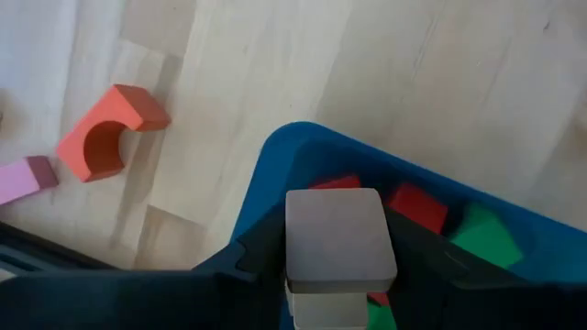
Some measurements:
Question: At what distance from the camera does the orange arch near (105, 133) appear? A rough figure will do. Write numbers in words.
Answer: nineteen centimetres

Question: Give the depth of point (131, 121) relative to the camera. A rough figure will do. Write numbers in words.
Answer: seventeen centimetres

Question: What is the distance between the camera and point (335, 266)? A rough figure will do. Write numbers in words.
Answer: eight centimetres

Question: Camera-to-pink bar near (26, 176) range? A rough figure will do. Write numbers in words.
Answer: twenty centimetres

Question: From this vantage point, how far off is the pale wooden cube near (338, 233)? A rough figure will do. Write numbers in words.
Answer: eight centimetres

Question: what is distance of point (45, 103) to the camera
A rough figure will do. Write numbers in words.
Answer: twenty-one centimetres

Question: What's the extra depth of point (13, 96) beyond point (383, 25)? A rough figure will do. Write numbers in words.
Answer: four centimetres

